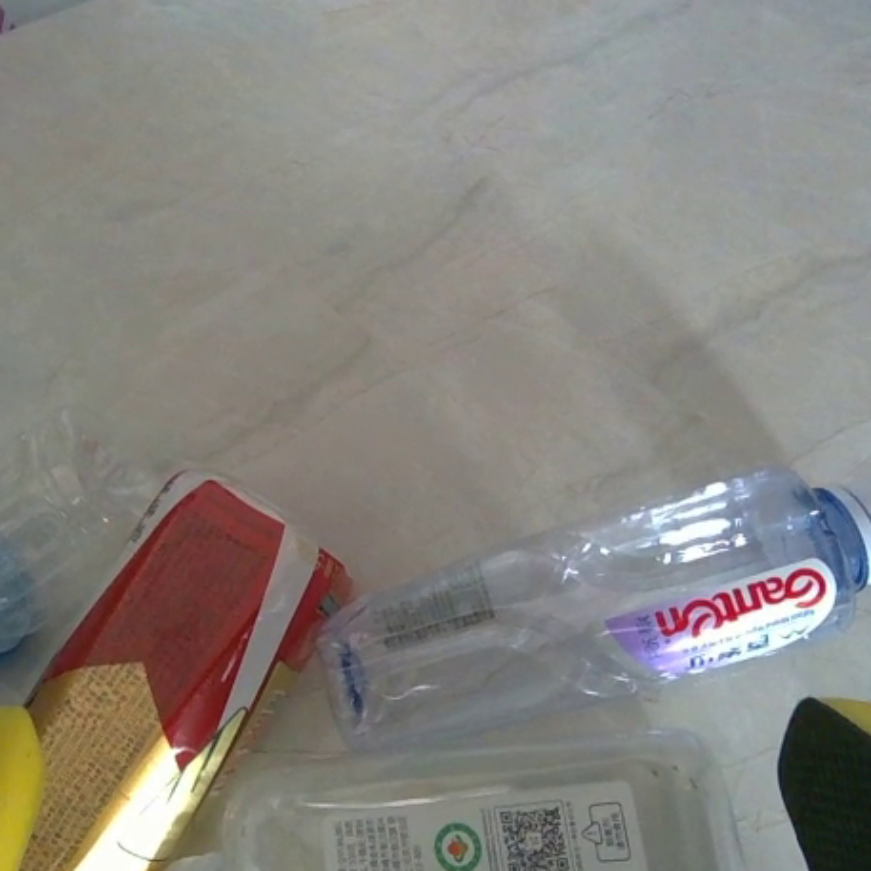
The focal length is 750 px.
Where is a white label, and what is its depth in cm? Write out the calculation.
Position in the image: (557, 849)
Endpoints: (326, 848), (643, 848)
Size in pixels = 643 - 326 = 317 px
Physical size ≈ 8.3 cm
Distance from the camera = focal length × physical size / size in pixels = 750 × 8.3 / 317 = 19.6 cm
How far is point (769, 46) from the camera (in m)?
0.349
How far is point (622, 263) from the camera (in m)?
0.318
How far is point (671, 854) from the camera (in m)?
0.188
